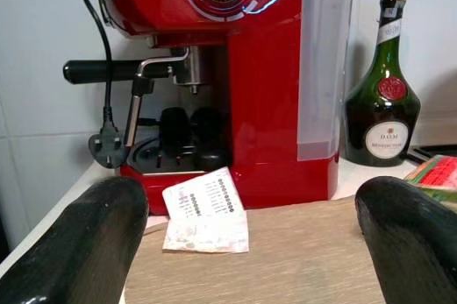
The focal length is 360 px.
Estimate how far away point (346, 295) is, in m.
0.253
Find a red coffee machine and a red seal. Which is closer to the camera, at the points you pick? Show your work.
Red coffee machine: at (248, 26), depth ≈ 34.2 cm
Red seal: at (392, 89), depth ≈ 48.6 cm
Depths: 34.2 < 48.6
Closer to the camera: red coffee machine
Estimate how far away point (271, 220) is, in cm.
36.4
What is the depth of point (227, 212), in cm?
37.4
